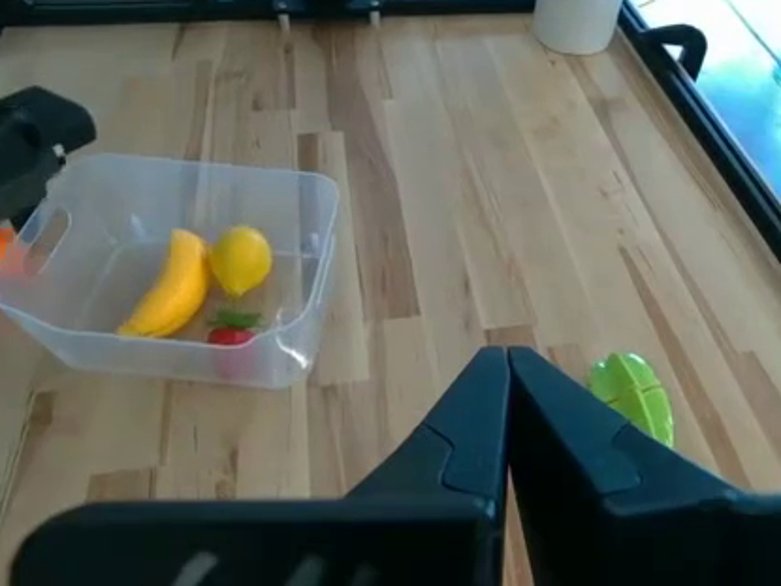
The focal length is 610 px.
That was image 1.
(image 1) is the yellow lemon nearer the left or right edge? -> left
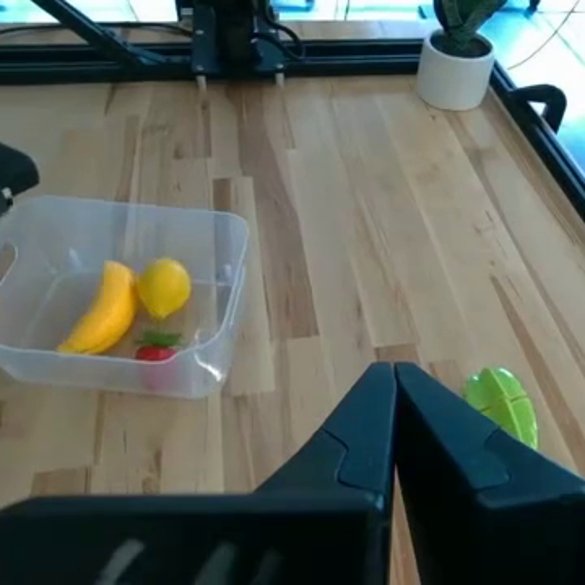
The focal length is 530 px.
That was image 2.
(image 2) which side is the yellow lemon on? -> left
